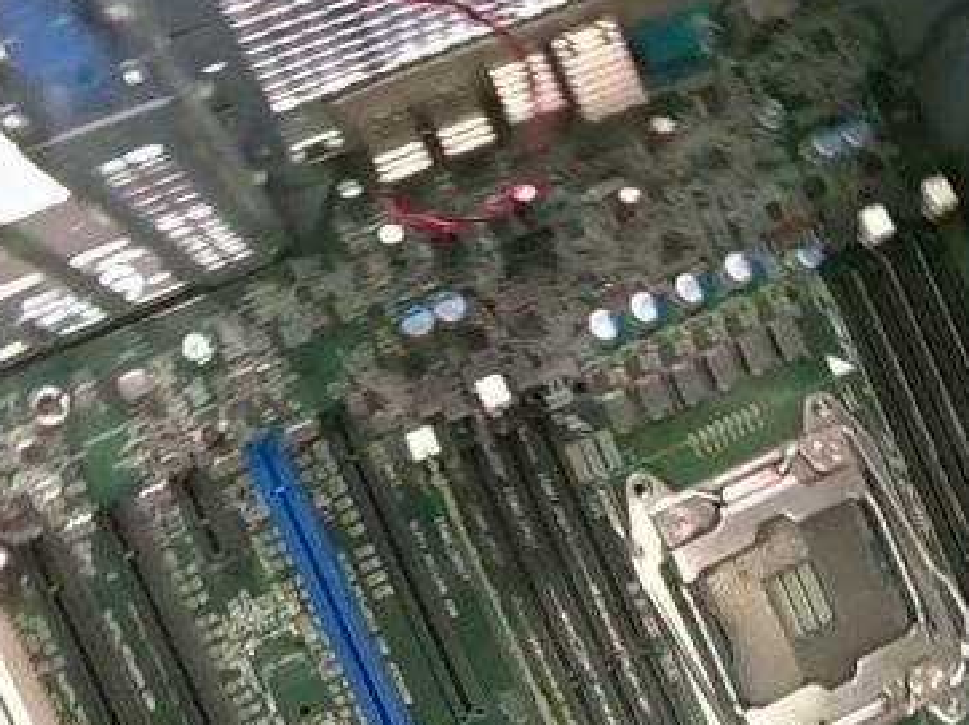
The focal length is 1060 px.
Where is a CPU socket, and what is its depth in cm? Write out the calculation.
Location: (788, 568)
Edge pixels: (686, 656), (917, 531)
Apparent size = sqrt((917 - 686)^2 + (656 - 531)^2) = 263 px
Actual size ≈ 7.5 cm
Distance from the camera = focal length * actual size / apparent size = 1060 * 7.5 / 263 = 30.2 cm
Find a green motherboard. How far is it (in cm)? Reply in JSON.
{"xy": [512, 413], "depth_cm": 28.5}
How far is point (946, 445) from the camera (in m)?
0.301
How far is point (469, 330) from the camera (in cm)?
28.8
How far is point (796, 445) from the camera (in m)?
0.295
